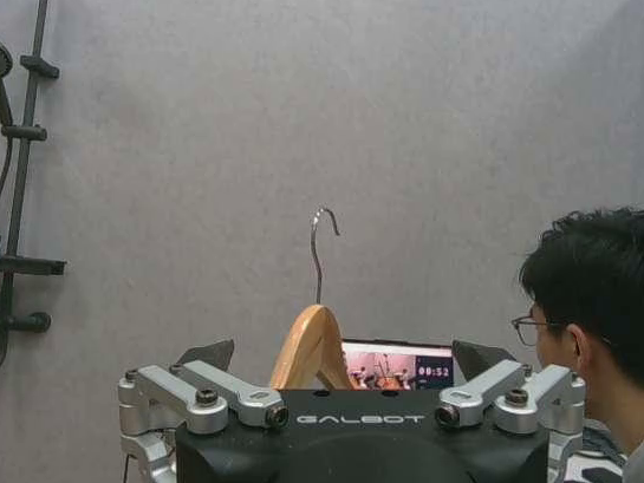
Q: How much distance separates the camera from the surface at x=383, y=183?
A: about 1.41 m
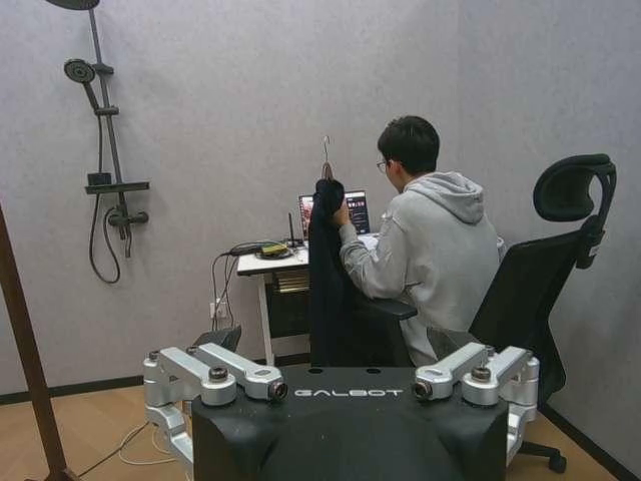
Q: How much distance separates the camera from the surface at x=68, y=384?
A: about 2.16 m
